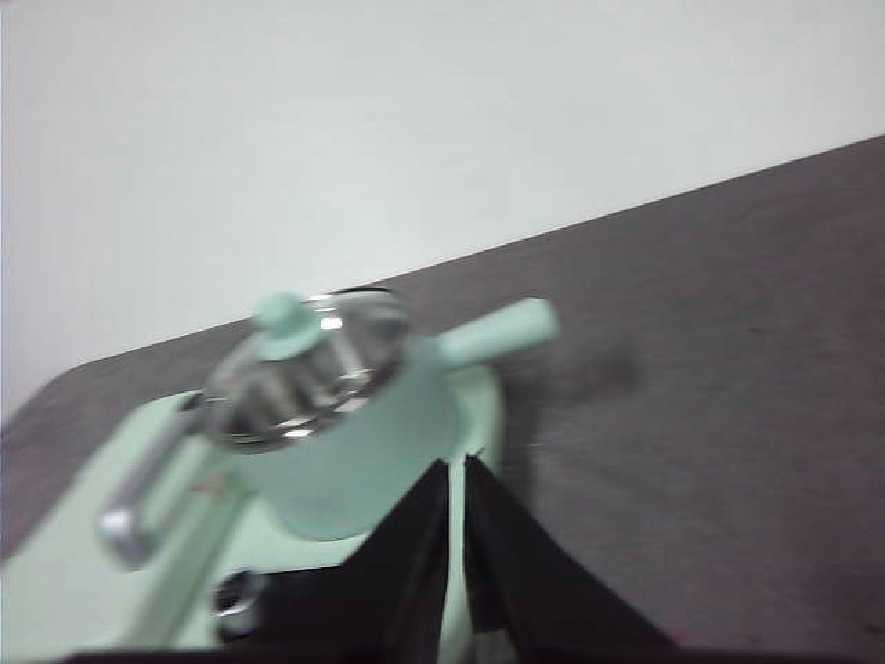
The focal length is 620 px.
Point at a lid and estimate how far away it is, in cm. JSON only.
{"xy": [318, 356], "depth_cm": 40.6}
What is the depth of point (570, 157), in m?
0.73
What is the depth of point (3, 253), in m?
0.94
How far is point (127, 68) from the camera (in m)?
0.76
